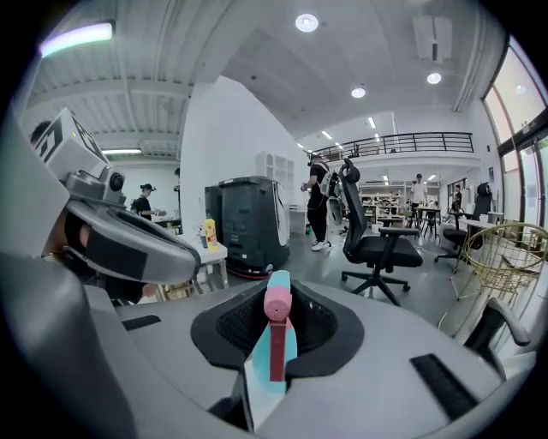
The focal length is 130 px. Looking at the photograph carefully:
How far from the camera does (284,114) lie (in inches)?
202.73

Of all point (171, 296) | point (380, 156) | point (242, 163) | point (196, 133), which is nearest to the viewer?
point (171, 296)

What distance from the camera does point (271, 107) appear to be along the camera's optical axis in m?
4.663

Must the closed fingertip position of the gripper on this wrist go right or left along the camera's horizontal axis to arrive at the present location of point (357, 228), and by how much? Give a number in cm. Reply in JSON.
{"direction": "right", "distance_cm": 55.0}

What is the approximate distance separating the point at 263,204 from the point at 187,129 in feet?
3.818

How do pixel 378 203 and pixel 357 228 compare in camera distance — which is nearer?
pixel 357 228

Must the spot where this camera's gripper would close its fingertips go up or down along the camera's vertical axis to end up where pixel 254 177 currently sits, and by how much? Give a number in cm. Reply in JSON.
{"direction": "up", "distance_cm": 42.3}

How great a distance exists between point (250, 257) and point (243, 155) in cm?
185.4

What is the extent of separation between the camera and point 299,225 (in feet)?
10.075

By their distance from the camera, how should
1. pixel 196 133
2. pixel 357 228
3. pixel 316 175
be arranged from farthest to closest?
pixel 316 175 > pixel 196 133 > pixel 357 228

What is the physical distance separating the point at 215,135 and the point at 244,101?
4.006ft

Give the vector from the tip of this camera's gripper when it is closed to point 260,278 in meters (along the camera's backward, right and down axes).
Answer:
(-1.094, -0.164, 0.537)

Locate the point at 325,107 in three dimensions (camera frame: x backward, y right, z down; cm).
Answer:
(-435.3, 204.5, -474.8)

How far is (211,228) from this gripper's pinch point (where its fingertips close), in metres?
0.697

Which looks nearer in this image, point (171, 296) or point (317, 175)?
point (171, 296)

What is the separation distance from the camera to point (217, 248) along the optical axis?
0.720 m

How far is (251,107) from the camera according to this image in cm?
222.6

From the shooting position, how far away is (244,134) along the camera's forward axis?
2155 mm

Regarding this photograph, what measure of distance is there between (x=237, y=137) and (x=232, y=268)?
214.8cm

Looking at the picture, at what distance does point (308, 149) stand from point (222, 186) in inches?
280.93

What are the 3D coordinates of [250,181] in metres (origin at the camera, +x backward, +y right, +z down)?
(-1.091, -0.241, -0.323)

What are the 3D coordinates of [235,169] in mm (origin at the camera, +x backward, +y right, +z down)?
(-2093, -728, -846)

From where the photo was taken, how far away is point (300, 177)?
3.425 meters

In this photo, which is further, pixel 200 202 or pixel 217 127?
pixel 217 127

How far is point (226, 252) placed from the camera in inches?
28.50

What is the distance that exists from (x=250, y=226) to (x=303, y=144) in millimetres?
7334

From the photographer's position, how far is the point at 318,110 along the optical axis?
180.69 inches
